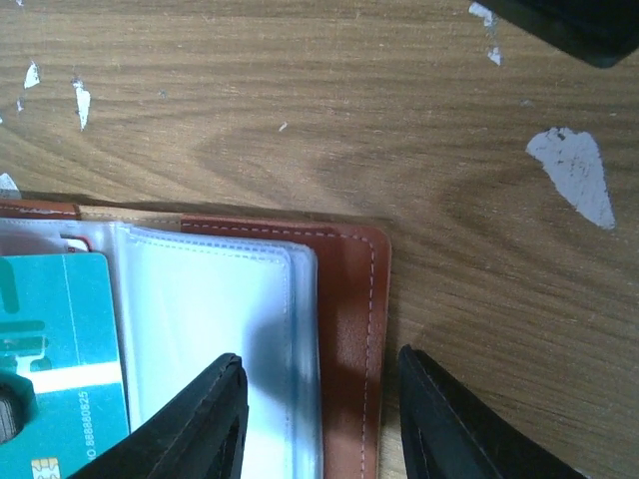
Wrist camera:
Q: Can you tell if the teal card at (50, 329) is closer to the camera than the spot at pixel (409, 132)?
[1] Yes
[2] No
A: 2
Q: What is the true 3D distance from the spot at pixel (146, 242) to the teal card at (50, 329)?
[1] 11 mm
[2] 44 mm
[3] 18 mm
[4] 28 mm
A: 2
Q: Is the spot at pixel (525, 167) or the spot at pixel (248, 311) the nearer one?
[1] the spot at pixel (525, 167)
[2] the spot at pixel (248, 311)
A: 1
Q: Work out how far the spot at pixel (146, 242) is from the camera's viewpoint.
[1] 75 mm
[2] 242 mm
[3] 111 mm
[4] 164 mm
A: 3
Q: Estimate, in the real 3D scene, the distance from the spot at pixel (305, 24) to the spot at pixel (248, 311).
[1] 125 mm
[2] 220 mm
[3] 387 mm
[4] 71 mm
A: 4
